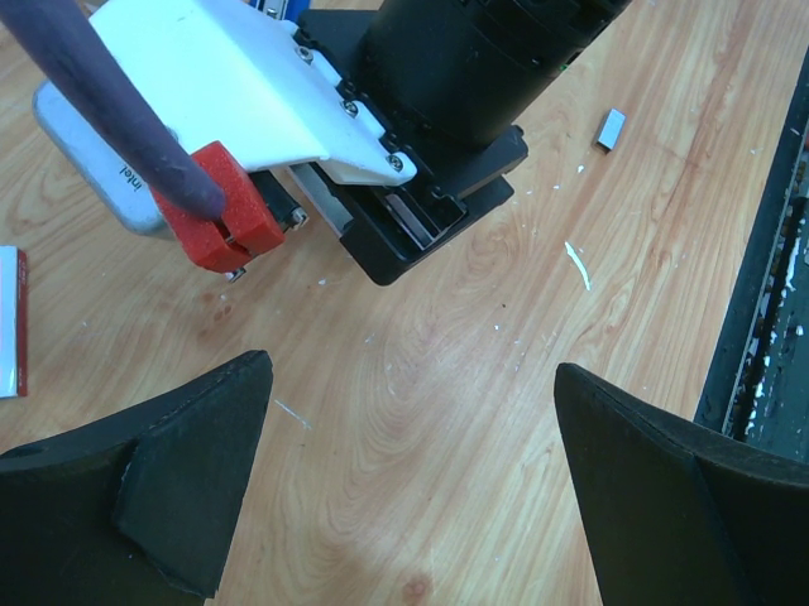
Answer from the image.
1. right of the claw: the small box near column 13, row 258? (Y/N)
N.
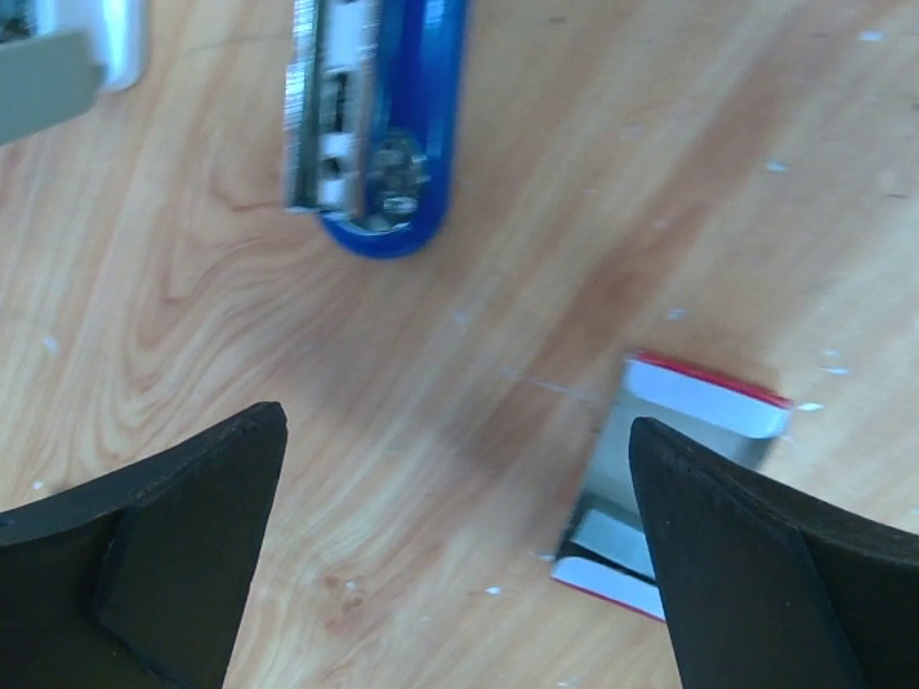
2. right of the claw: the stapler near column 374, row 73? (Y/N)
N.
